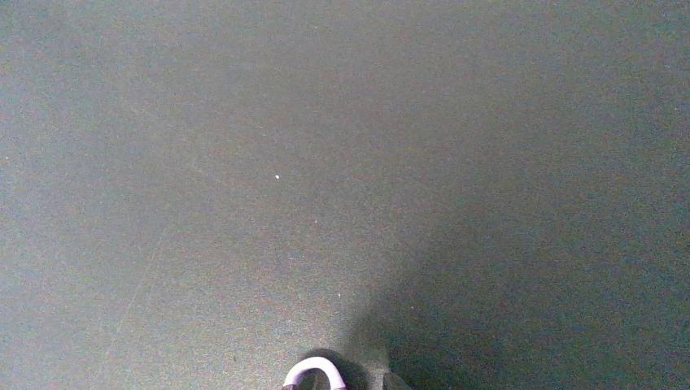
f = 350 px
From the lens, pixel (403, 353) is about 4.3 inches away.
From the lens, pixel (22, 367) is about 7.3 inches away.
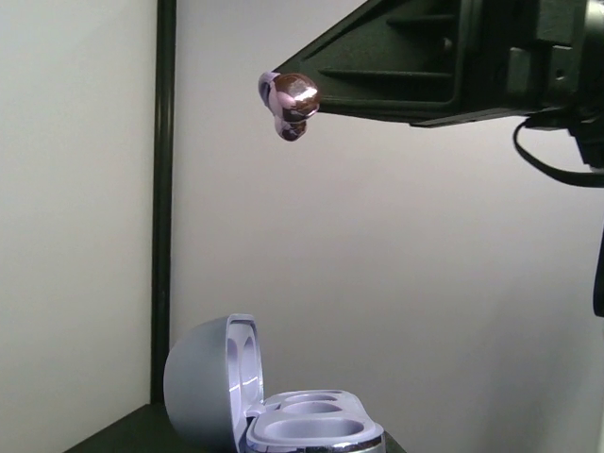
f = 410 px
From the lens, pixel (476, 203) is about 26.5 inches away.
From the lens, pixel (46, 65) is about 26.2 inches away.
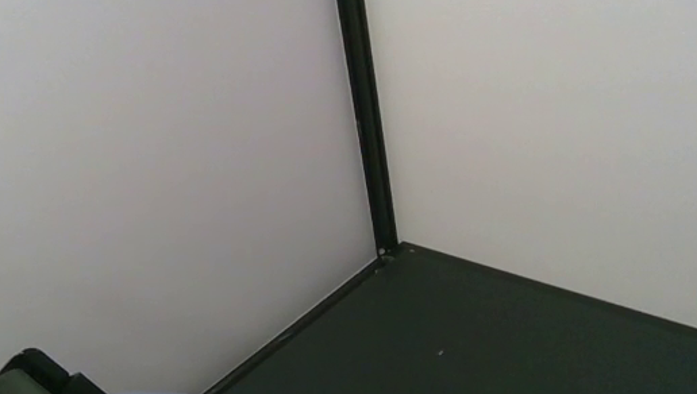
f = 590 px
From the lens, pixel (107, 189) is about 25.8 inches away.
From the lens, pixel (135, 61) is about 25.8 inches away.
